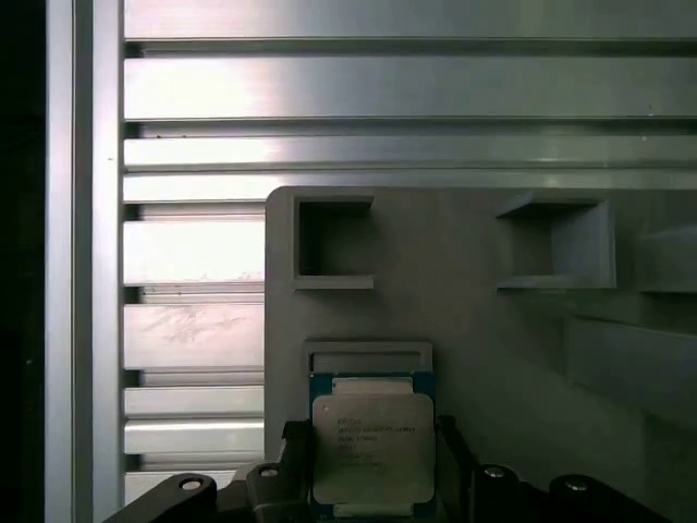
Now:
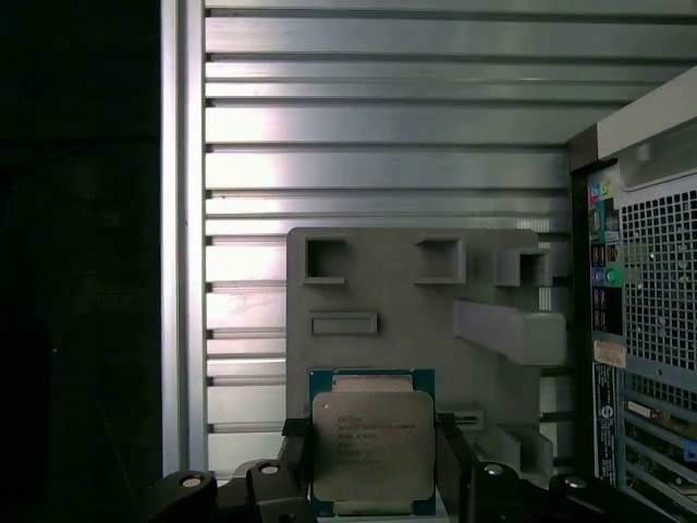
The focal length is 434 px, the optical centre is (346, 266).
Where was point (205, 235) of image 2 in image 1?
[123, 203]
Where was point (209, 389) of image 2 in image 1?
[129, 477]
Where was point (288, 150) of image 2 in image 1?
[270, 54]
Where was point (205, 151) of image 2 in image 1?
[124, 56]
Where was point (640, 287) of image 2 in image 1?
out of view
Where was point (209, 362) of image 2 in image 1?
[129, 428]
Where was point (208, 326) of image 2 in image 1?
[127, 363]
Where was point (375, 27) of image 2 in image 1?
out of view
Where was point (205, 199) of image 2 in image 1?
[123, 140]
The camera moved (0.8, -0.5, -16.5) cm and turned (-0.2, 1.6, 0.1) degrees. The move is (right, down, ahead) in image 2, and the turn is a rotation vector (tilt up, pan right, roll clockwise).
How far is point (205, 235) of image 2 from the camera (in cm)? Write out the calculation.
Match in image 1: (123, 203)
Lens distortion: small
With the camera's turn undone = (123, 203) rotated by (0.2, -1.6, -0.1) degrees = (107, 201)
Disparity in x = 107 - 205 = -98 px
Pixels from centre = 107 - 346 = -239 px
Depth = (focal length · move right - pixels from centre · move ahead) / disparity = (434 · 0.8 - (-239) · (-16.5)) / (-98) = (347.2 - 3943.5) / (-98) = -3596.3 / (-98) = 36.7 cm
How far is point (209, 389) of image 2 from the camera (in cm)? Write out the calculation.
Match in image 1: (129, 477)
Lens distortion: small
With the camera's turn undone = (129, 477) rotated by (0.2, -1.6, -0.1) degrees = (114, 479)
Disparity in x = 114 - 209 = -95 px
Pixels from centre = 114 - 346 = -232 px
Depth = (focal length · move right - pixels from centre · move ahead) / disparity = (434 · 0.8 - (-232) · (-16.5)) / (-95) = (347.2 - 3828) / (-95) = -3480.8 / (-95) = 36.6 cm
